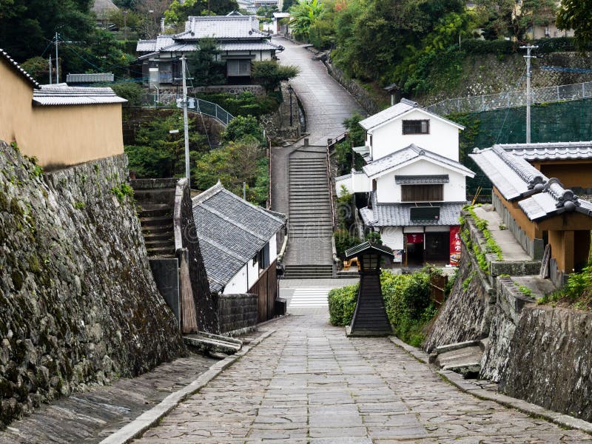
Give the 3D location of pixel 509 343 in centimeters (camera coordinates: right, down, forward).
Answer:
(294, 168, 1163)

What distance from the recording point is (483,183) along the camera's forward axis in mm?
51031

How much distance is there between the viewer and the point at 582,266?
1227cm

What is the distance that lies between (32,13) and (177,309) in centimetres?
4149

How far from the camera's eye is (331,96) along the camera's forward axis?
229ft

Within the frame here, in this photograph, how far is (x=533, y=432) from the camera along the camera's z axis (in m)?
8.02

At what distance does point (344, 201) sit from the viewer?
161 feet

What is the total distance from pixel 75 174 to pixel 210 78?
1942 inches

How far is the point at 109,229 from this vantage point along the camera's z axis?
1390 centimetres

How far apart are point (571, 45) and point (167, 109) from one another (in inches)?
1096

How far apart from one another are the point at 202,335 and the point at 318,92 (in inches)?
2168

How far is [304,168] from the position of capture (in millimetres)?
53969

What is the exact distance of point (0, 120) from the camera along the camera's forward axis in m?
10.2

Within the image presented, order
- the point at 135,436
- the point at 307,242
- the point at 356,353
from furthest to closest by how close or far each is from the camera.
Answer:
the point at 307,242
the point at 356,353
the point at 135,436

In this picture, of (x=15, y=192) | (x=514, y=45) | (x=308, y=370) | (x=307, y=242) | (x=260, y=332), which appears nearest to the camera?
(x=15, y=192)

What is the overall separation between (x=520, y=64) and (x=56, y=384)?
52306 millimetres

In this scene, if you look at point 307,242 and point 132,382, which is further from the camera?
point 307,242

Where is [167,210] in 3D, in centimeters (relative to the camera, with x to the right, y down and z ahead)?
(-280, -25, 1839)

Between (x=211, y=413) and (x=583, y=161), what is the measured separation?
33.8 ft

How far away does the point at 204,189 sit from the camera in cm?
4891

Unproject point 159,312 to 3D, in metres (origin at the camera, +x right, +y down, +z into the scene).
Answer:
(-2.44, 1.62, 15.09)

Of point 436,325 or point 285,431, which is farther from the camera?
point 436,325

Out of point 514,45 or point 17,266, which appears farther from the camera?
point 514,45
